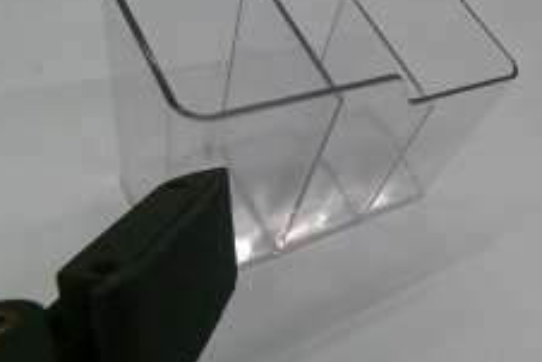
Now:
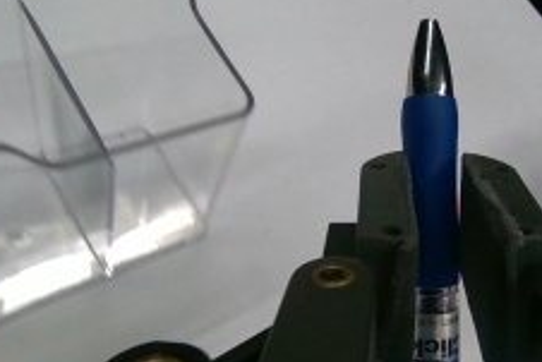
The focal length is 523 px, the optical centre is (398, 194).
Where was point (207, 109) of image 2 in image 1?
[465, 78]
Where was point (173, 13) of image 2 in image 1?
[444, 1]
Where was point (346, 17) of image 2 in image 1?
[505, 24]
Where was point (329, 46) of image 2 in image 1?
hidden
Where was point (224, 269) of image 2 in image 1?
[441, 224]
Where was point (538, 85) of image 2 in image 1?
out of view
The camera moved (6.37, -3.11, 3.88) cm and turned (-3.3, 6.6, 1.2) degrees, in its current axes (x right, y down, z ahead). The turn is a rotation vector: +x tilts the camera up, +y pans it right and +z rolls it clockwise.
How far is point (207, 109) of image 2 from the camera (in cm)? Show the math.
Same point in image 1: (465, 78)
Lens distortion: small
Corrected for the turn = (465, 78) rotated by (3.3, -6.6, -1.2) degrees = (402, 46)
Disparity in x = 402 - 207 = 195 px
Pixels from centre = 402 - 398 = 4 px
Depth = (focal length · move right - pixels from centre · move ahead) / disparity = (523 · 6.37 - 4 · 3.88) / 195 = (3331.51 - 15.52) / 195 = 3315.99 / 195 = 17.0 cm
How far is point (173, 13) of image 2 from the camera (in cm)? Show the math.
Same point in image 1: (444, 1)
Lens distortion: small
Corrected for the turn = (444, 1) rotated by (3.3, -6.6, -1.2) degrees = (380, -34)
Disparity in x = 380 - 173 = 207 px
Pixels from centre = 380 - 398 = -18 px
Depth = (focal length · move right - pixels from centre · move ahead) / disparity = (523 · 6.37 - (-18) · 3.88) / 207 = (3331.51 - (-69.84)) / 207 = 3401.35 / 207 = 16.4 cm
